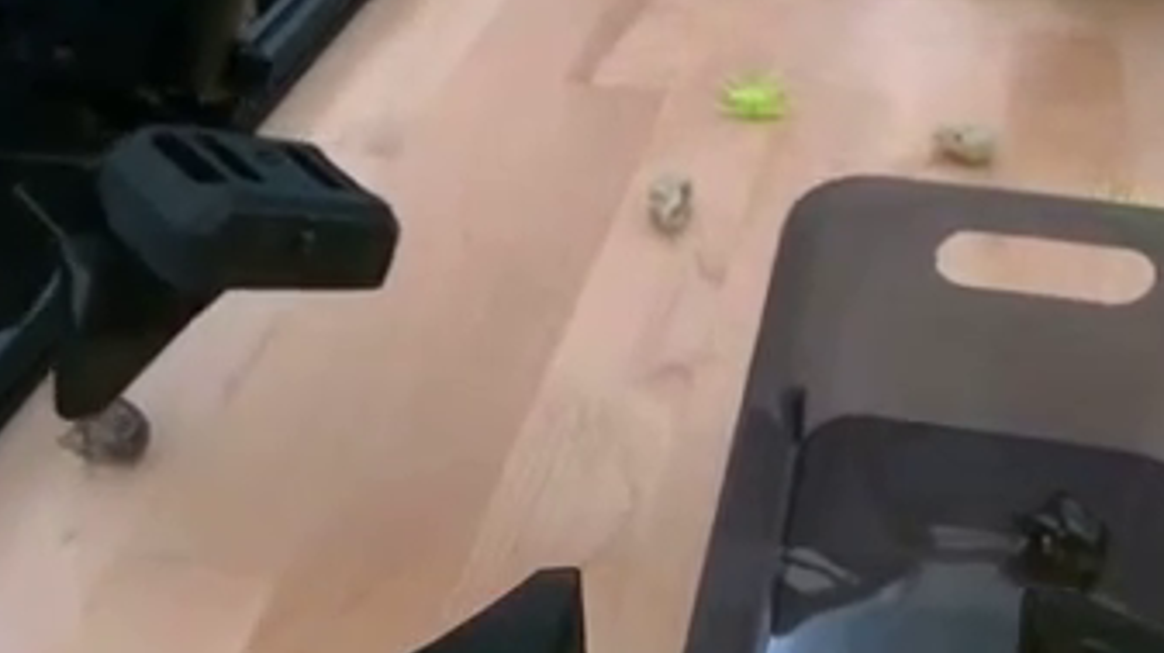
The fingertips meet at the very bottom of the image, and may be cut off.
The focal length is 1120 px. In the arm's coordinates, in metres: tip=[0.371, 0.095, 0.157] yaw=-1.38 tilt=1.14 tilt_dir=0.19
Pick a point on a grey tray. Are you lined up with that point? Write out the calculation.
Grey tray: at (1141, 333)
Where the gripper would land if it went straight down: below the image
Error right in the image ≈ 0.113 m
Error up in the image ≈ 0.178 m
Image right, in the arm's axes = (cos(yaw), sin(yaw)) = (cos(-1.38), sin(-1.38)) = (0.190, -0.982)
Image up, in the arm's axes = (-sin(yaw), cos(yaw)) = (0.982, 0.190)
Move = error right × image right + error up × image up = 0.113 × (0.190, -0.982) + 0.178 × (0.982, 0.190) = (0.196, -0.077) m
New position = tip + move = (0.371, 0.095) + (0.196, -0.077) = (0.567, 0.018) m
Length of the move = √(0.196² + (-0.077)²) = 0.211 m
Lined up (within 0.02 m)? 0.211 ≥ 0.02, so no
